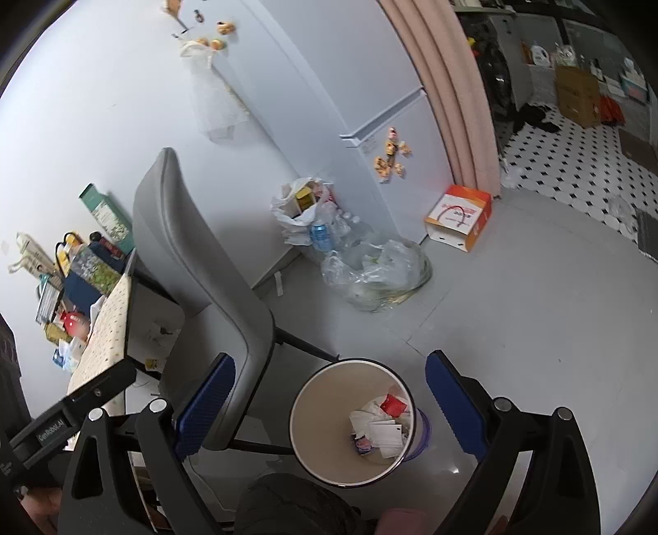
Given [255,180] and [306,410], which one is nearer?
[306,410]

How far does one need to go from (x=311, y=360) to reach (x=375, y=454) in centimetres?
52.7

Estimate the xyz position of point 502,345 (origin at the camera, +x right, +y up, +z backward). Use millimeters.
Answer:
(561, -203, -659)

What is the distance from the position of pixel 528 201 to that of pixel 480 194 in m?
0.284

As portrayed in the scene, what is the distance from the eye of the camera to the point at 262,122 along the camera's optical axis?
0.892 m

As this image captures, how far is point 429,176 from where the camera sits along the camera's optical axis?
904 mm

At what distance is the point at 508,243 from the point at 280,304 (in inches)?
43.90

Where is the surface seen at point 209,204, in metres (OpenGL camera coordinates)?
(-0.540, 0.350, -1.018)

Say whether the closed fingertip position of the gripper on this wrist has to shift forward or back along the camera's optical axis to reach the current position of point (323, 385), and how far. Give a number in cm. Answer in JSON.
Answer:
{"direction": "forward", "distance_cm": 36.0}

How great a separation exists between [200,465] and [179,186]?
1.289m

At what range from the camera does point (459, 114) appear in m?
0.709

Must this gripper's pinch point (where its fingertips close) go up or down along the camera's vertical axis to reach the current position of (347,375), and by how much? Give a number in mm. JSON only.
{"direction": "down", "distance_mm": 155}

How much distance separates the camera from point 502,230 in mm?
875

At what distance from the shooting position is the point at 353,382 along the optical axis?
0.518 metres

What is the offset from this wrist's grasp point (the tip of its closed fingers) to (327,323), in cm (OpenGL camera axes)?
(-0.8, -13.9, -94.3)

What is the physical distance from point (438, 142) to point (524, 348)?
846mm

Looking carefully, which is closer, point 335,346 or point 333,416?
point 333,416

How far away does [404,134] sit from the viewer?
746 millimetres

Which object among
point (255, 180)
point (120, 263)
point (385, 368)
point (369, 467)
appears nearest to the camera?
point (385, 368)

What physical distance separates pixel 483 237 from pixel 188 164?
1.293 meters

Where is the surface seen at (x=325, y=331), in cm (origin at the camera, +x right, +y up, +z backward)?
(-1.5, -20.8, -105.2)

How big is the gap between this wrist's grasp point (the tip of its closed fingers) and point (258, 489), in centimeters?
36.9

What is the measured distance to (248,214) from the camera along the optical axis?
1146mm

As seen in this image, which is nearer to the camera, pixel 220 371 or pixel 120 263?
pixel 220 371

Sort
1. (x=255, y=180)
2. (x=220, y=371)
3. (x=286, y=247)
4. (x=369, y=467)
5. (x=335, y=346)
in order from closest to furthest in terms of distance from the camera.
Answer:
1. (x=220, y=371)
2. (x=369, y=467)
3. (x=335, y=346)
4. (x=255, y=180)
5. (x=286, y=247)

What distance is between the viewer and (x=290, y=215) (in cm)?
107.5

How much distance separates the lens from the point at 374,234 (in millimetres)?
1014
